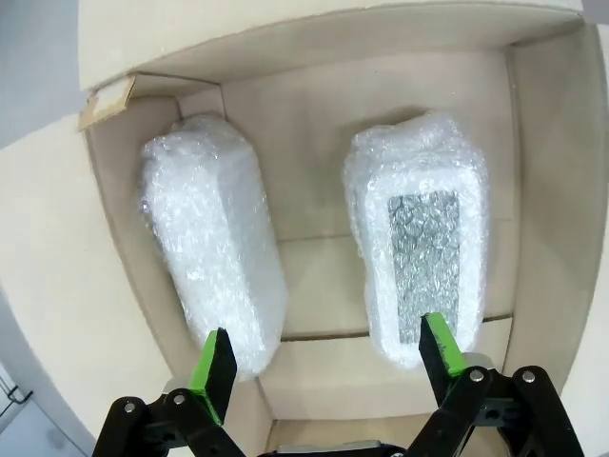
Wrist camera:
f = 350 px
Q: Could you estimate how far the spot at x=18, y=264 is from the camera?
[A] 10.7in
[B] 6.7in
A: B
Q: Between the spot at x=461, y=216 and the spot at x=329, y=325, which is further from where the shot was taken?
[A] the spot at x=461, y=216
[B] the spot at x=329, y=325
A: B
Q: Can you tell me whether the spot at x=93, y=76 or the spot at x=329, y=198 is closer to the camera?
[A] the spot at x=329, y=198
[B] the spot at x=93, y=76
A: B
